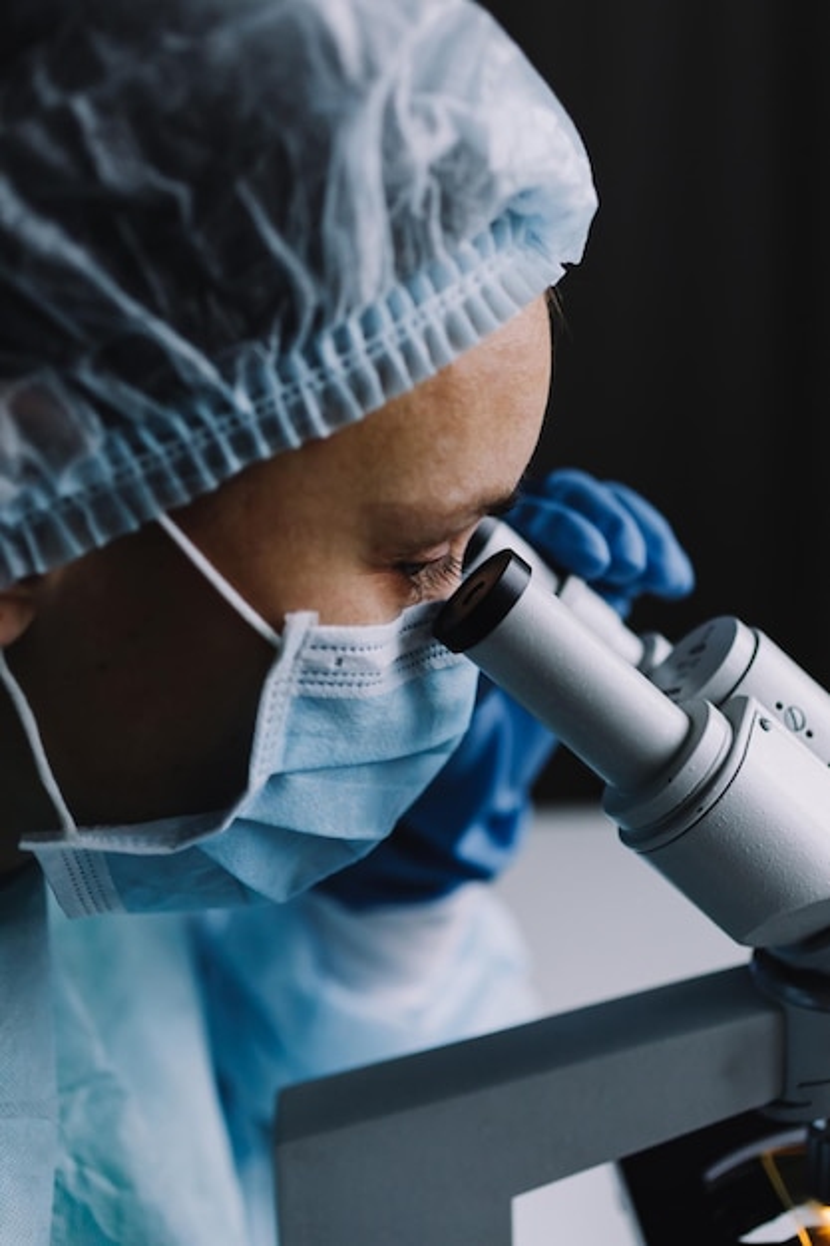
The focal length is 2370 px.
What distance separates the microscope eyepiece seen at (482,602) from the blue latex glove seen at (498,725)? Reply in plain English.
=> I'd say 0.242 m.
